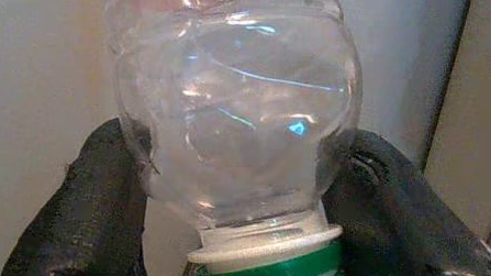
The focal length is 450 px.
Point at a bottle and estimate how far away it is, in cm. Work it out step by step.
Position in the image: (237, 75)
Opposite edges: (124, 133), (359, 75)
Span in pixels = sqrt((359 - 124)^2 + (133 - 75)^2) = 242 px
Actual span: about 4.5 cm
Distance from the camera = focal length * actual span / span in pixels = 450 * 4.5 / 242 = 8.4 cm
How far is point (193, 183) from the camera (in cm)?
7.7
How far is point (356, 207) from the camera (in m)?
0.07
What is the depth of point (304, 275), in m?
0.07
